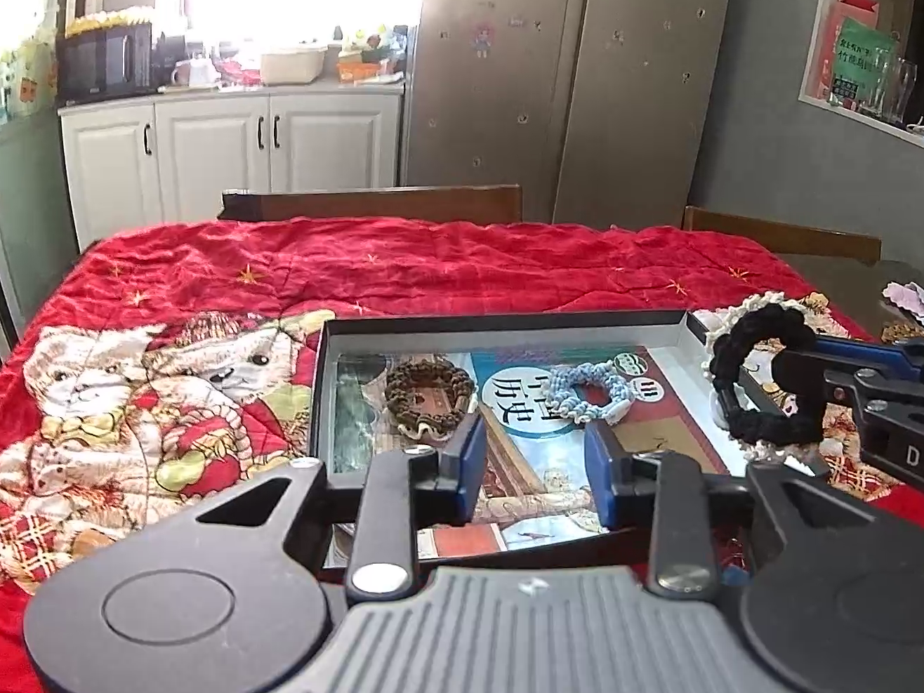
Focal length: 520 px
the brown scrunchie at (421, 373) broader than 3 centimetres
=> Yep
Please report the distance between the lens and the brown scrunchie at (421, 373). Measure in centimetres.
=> 36.9
